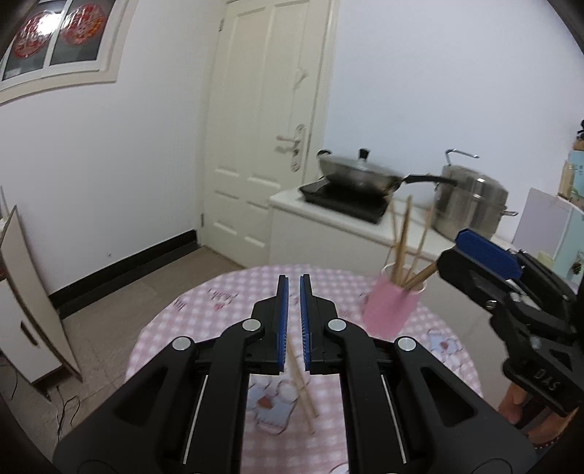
How far does the spot at (309, 318) sit from the spot at (207, 289)? Answer in centimetres. Answer in JSON.
Answer:
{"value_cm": 36.3}
Which has more distance from the camera: the spot at (141, 217) or the spot at (321, 200)? Answer in JSON.
Answer:
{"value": "spot at (141, 217)"}
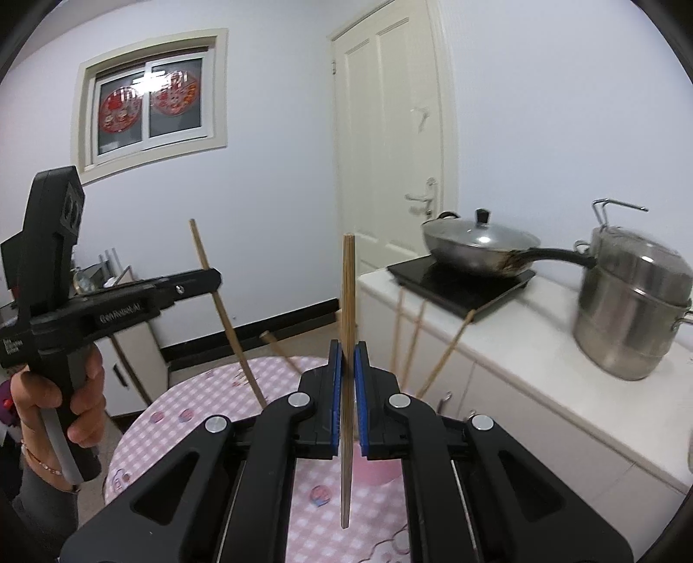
How far does the spot at (237, 150) sit from the spot at (217, 84)? Answer in centimetres. Answer in JSON.
Answer:
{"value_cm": 47.3}
Which has more distance from the camera: the spot at (217, 84) or the spot at (509, 169)? Answer in JSON.
Answer:
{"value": "spot at (217, 84)"}
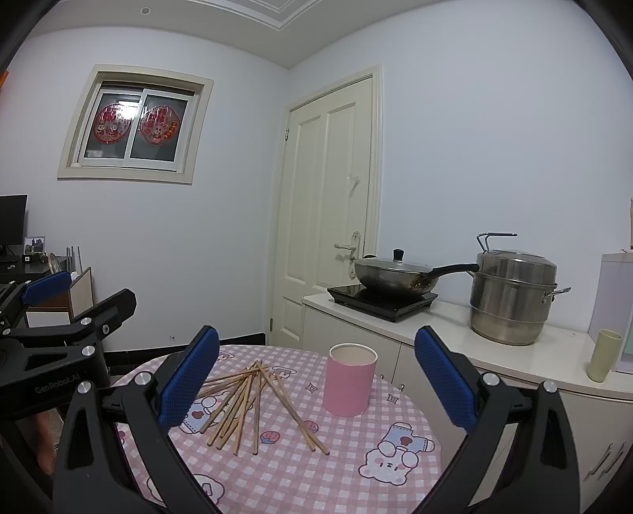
How far does the spot at (171, 142) sit from the spot at (483, 351)? Answer in centimetres. Answer in JSON.
Answer:
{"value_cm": 202.5}
Which has more distance from the camera: the spot at (483, 351) or the spot at (216, 163)? Answer in JSON.
Answer:
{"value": "spot at (216, 163)"}
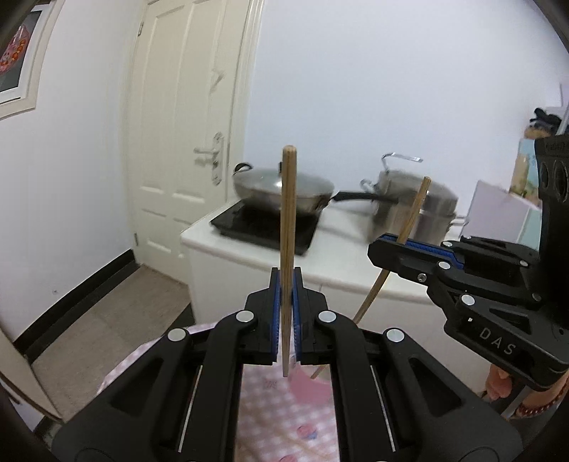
How far does the spot at (258, 71) sit from the spot at (176, 57)? Answer in centimetres. Answer in JSON.
Answer:
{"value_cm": 53.4}
Which has more distance from the camera: the spot at (103, 213) or the spot at (258, 71)? Answer in JSON.
Answer:
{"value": "spot at (103, 213)"}
